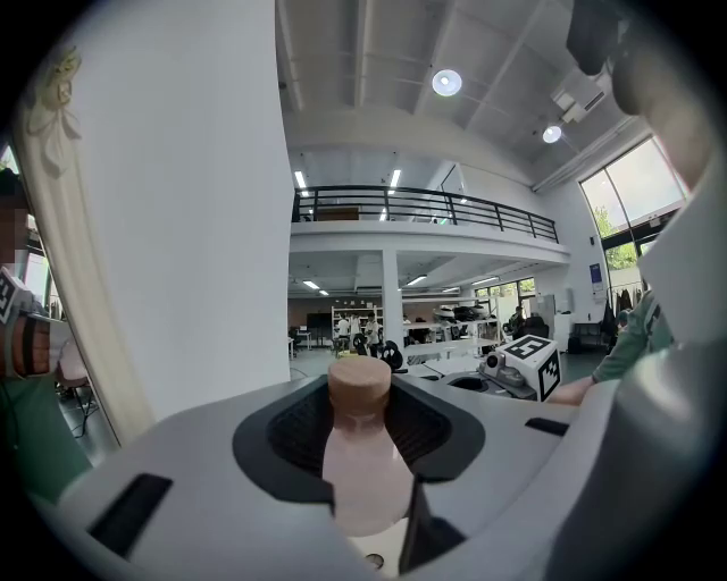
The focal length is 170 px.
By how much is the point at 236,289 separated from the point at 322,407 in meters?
0.347

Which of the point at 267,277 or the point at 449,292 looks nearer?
the point at 267,277

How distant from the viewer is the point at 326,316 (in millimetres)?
5408

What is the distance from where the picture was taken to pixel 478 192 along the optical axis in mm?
3283

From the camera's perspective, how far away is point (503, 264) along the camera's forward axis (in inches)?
141.07

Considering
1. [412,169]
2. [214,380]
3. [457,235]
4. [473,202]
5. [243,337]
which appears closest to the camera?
[214,380]

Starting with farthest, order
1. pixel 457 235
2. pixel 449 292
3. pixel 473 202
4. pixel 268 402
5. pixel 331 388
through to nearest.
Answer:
1. pixel 449 292
2. pixel 473 202
3. pixel 457 235
4. pixel 331 388
5. pixel 268 402

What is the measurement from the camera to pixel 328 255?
2.675 m

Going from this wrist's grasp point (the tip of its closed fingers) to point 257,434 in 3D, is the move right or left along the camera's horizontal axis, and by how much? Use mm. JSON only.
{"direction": "left", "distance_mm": 44}

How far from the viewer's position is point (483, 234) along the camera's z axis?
8.676ft

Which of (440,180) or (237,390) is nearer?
(237,390)

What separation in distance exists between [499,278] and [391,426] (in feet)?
20.291

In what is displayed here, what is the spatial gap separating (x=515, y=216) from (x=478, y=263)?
4.832ft

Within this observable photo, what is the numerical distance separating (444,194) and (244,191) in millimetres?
3713

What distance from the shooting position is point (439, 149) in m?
3.102

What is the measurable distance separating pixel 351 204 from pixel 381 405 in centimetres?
305.1

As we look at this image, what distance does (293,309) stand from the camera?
5364 mm

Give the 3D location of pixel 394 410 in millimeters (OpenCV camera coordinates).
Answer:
(18, 68, 85)

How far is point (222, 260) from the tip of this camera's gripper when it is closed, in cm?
32.9

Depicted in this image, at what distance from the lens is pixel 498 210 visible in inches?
117.78

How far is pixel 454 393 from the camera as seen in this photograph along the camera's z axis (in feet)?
0.230

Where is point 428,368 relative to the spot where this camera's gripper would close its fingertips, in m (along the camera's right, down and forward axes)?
(0.726, 0.814, 1.632)

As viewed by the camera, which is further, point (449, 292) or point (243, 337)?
point (449, 292)

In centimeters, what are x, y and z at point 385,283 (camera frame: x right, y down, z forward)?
(31.4, -10.3, 233.6)

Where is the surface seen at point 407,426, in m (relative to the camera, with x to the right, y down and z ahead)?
(0.023, 0.070, 0.073)

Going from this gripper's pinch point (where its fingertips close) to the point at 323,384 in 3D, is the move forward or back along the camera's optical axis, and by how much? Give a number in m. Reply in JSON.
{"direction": "back", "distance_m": 0.022}

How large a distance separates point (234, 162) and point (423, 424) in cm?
48.5
